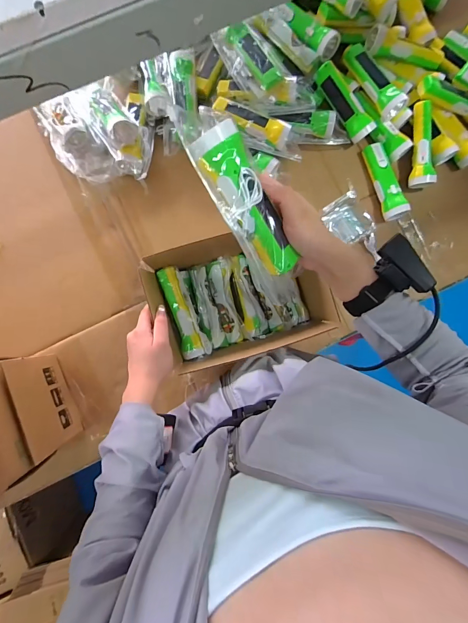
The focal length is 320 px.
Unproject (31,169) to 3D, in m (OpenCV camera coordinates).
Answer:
(-0.444, -0.313, 0.697)

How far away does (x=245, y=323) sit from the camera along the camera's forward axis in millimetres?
649

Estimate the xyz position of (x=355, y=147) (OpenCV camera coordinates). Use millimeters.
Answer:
(272, -366, 716)

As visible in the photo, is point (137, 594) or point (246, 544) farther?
point (137, 594)

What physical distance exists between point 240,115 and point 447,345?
1.892 ft

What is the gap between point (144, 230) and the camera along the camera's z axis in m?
0.707

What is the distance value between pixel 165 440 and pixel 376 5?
91.3cm

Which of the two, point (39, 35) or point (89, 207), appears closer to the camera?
point (39, 35)

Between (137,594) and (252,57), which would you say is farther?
(252,57)

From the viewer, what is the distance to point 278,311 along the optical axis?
641 mm

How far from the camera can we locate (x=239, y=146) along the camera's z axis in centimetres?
32.4

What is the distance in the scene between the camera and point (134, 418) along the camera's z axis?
0.427 meters

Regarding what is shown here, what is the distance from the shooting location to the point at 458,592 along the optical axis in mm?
167

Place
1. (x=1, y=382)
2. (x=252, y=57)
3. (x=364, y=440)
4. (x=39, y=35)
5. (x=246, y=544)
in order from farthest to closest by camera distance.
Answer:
1. (x=252, y=57)
2. (x=1, y=382)
3. (x=364, y=440)
4. (x=246, y=544)
5. (x=39, y=35)

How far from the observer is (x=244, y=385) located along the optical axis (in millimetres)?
480

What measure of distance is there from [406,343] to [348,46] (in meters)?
0.681

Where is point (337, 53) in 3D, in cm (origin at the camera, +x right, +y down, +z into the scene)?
(23.1, -57.9, 71.2)

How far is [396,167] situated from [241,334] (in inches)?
20.27

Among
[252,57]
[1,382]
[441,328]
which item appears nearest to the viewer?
[441,328]

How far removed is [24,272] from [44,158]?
255mm

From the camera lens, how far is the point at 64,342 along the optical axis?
2.221ft

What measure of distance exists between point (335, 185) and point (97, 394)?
27.24 inches

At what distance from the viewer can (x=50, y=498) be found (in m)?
1.158
